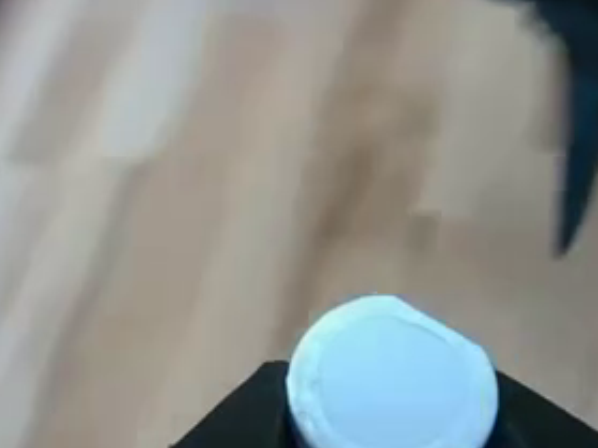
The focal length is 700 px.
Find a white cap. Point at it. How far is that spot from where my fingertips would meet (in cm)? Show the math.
Where the fingertips would meet: at (379, 395), depth ≈ 11.0 cm
White cap: at (391, 386), depth ≈ 8.9 cm
Forward = object depth - fingertip depth = 8.9 - 11.0 = -2.1 cm
Right of the fingertips ≈ 0.0 cm
Down from the fingertips ≈ -0.5 cm
Straight-line distance = √(forward² + right² + down²) = √((-2.1)² + 0.0² + (-0.5)²) = 2.2 cm
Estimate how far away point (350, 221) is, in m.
0.319
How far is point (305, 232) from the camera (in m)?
0.321
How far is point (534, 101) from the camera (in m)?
0.326
